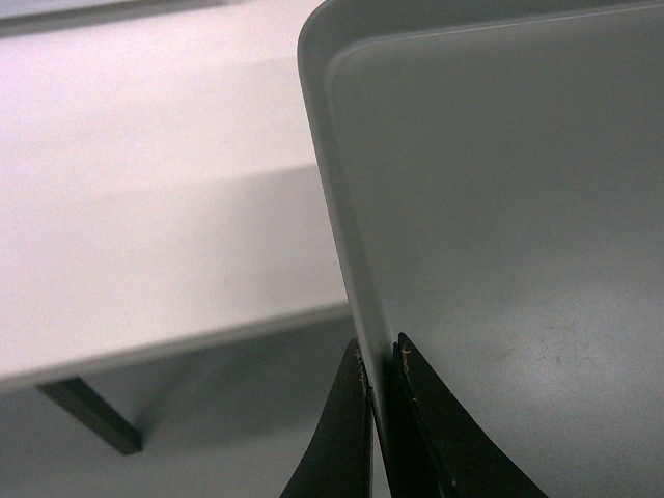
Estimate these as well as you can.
[INFO] the white counter seen at (145, 208) or the dark leg seen at (93, 415) farther away: the dark leg
[INFO] distance between the white counter seen at (145, 208) and the tray seen at (498, 227): 190 mm
[INFO] the tray seen at (498, 227) depth value: 119 mm
